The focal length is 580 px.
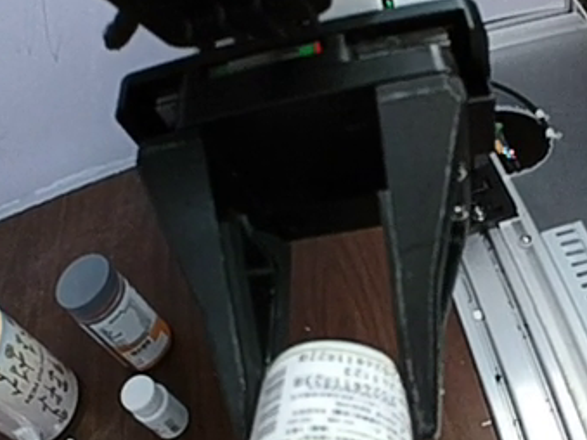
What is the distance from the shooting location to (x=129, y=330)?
1.479 feet

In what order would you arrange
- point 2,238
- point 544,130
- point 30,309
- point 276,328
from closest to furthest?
point 276,328 < point 544,130 < point 30,309 < point 2,238

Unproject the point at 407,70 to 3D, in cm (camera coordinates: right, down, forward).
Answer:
(2.6, -3.5, 13.0)

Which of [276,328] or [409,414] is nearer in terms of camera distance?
[409,414]

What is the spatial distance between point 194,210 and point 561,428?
13.23 inches

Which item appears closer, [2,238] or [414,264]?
[414,264]

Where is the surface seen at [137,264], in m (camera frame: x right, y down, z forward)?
(-0.161, 0.044, 0.586)

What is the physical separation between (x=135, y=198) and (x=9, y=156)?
23.6cm

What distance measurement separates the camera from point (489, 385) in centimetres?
39.3

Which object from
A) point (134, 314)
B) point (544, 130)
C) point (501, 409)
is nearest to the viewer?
point (501, 409)

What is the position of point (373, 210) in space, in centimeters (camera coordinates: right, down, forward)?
(2.4, -0.3, 17.5)

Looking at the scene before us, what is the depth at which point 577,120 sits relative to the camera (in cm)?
53.6

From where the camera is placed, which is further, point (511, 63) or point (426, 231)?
point (511, 63)

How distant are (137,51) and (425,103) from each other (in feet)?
1.999

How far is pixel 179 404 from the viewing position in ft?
1.440

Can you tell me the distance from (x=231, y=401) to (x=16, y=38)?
64.7 centimetres

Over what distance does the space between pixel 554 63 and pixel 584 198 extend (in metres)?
0.210

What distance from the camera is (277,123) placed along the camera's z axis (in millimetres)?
143

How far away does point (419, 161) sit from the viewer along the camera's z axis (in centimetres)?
12.3

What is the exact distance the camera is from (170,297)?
0.542m

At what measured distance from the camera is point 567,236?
0.453 meters

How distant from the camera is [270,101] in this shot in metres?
0.138

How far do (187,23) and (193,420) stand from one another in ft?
1.316
